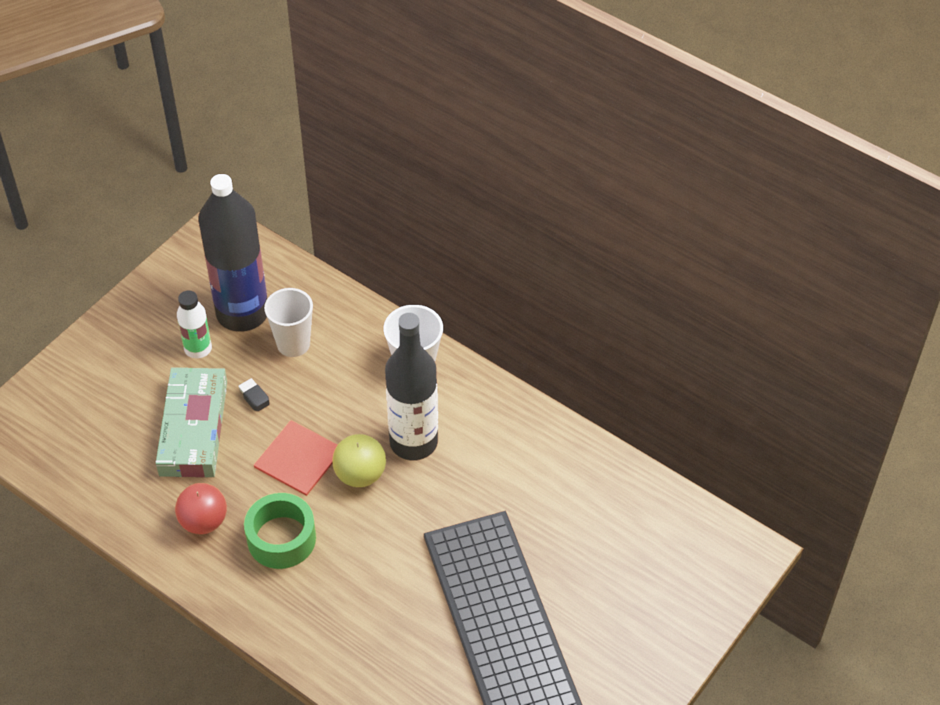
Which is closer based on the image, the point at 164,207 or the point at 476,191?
the point at 476,191

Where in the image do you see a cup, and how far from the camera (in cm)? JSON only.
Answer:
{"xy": [290, 320], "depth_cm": 278.5}

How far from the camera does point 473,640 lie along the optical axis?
245.2 centimetres

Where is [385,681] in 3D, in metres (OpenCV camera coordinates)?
(-0.119, 0.465, 2.431)

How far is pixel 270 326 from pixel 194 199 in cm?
123.8

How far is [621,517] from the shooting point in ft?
8.517

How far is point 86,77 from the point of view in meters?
4.126

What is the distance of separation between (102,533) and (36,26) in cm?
140.8

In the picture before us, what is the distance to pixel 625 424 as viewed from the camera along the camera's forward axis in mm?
3108

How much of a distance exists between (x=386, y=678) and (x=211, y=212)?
2.454 feet

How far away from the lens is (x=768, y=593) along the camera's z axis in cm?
251.8

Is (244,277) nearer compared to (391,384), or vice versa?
(391,384)

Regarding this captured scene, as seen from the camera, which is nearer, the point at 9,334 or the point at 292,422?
the point at 292,422

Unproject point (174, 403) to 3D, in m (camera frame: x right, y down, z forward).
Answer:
(-0.459, 0.080, 2.675)

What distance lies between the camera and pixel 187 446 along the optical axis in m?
2.626

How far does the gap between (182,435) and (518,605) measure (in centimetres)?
58.3

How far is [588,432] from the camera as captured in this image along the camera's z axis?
269.0cm

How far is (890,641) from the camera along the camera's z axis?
3.223m
